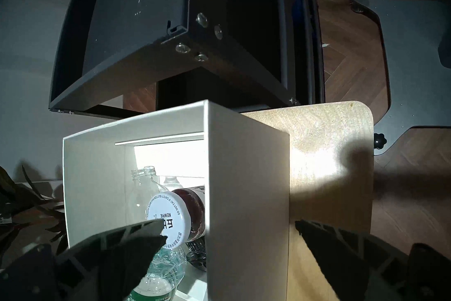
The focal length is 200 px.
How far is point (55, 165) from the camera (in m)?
1.28
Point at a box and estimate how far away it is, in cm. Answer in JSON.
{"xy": [238, 278], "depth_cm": 12.1}
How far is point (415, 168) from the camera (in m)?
0.70
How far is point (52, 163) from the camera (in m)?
1.26
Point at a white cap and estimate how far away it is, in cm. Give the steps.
Position in the image: (166, 206)
Edges: (155, 195), (184, 241)
Size in pixels = sqrt((184 - 155)^2 + (241 - 195)^2) = 54 px
True size ≈ 5.4 cm
Depth = focal length * true size / size in pixels = 200 * 5.4 / 54 = 20.0 cm
